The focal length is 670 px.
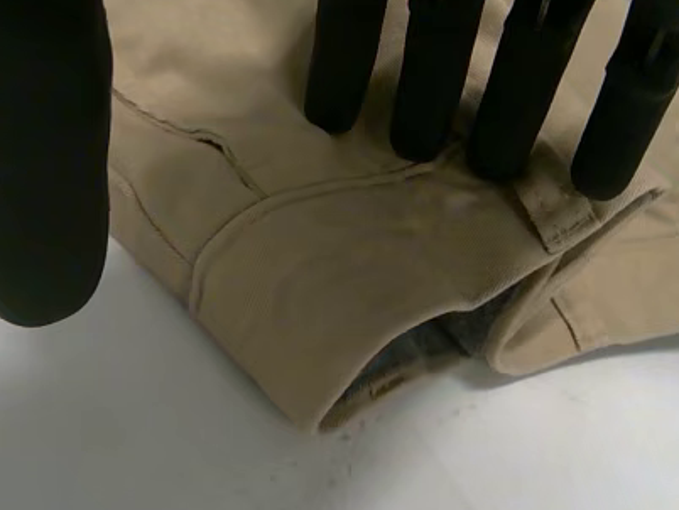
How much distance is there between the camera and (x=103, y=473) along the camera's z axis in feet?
0.39

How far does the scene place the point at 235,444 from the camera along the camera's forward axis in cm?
13.3

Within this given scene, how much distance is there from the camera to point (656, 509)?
19.3 centimetres

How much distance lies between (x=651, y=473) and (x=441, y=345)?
0.08 meters

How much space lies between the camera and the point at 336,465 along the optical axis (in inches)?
5.62

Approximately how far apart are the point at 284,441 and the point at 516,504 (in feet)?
0.21

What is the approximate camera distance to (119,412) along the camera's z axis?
0.13m

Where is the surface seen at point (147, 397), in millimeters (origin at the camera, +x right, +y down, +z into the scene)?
(-38, 28, 131)

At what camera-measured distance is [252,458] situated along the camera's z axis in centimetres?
13.3

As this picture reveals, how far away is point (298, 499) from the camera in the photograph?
0.435 ft

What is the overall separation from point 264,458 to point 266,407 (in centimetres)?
1.2

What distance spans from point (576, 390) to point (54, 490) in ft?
0.53

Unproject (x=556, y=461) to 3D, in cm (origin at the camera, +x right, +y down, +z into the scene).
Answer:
(6.1, 5.8, 18.3)

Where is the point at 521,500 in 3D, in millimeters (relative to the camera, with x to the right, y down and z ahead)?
(46, 62, 165)

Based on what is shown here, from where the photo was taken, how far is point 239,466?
13.0 cm

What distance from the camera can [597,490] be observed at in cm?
18.4
